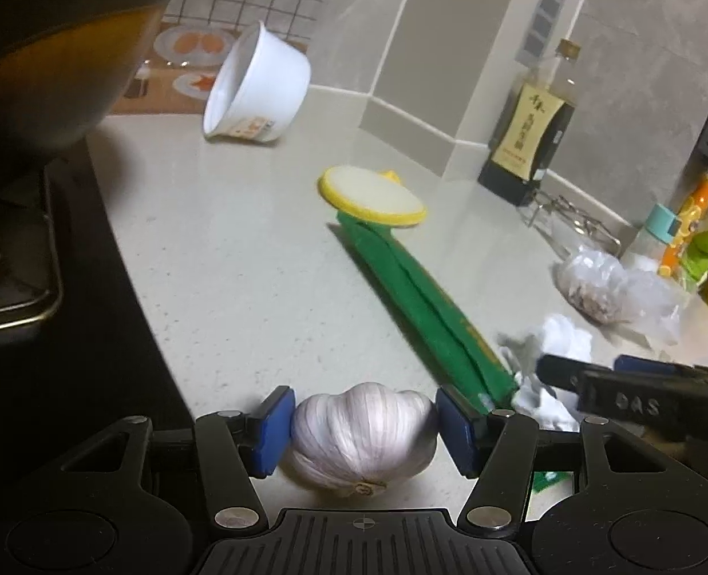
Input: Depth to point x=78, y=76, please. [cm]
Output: 12 centimetres
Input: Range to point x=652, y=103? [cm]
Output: 50 centimetres
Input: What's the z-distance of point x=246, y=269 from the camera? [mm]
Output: 270 millimetres
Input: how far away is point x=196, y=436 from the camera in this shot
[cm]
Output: 9 centimetres
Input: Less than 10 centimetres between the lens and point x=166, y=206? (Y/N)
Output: N
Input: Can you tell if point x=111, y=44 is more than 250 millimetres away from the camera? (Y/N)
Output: N
